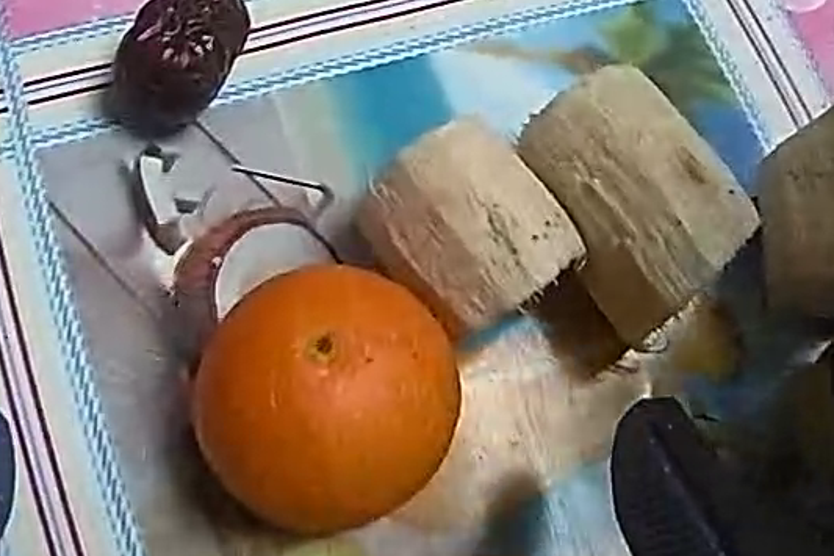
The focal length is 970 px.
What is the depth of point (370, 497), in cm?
11.0
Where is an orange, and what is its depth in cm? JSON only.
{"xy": [327, 389], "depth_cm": 11.1}
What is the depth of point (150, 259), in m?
0.147
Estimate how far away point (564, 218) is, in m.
0.134
